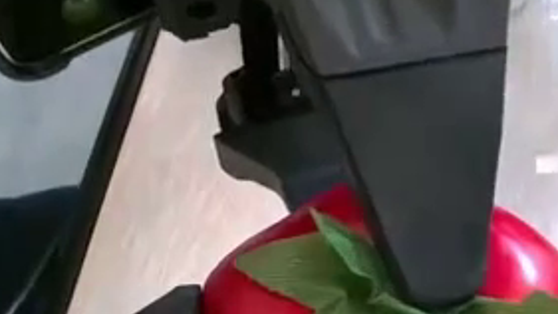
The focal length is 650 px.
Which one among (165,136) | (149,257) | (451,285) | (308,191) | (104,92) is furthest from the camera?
(104,92)

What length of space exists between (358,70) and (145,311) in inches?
1.79

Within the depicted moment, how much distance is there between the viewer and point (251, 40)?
0.17 m

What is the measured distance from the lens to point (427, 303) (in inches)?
3.36

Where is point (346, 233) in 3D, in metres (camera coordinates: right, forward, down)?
(0.010, 0.095, 0.011)

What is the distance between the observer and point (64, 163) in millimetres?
439

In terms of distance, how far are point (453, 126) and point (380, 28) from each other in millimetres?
17

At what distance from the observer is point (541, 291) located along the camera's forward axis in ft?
0.29

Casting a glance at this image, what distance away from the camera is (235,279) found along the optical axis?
9.9cm

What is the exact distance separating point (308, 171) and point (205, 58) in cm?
28.2

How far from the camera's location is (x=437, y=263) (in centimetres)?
8.5

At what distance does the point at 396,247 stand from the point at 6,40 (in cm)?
10.7

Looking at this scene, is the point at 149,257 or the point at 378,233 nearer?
the point at 378,233

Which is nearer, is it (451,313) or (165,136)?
(451,313)

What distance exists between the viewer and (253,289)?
96 millimetres

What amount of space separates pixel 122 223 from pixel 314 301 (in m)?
0.31

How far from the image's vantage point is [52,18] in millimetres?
155

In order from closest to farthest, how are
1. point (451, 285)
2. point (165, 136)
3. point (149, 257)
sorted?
point (451, 285)
point (149, 257)
point (165, 136)

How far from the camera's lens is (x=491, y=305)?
87 mm

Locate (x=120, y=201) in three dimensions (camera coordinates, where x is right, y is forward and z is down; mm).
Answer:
(-94, 398, 28)

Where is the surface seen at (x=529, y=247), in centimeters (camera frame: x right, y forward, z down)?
(3.8, 9.4, 1.4)

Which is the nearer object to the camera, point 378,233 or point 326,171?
point 378,233
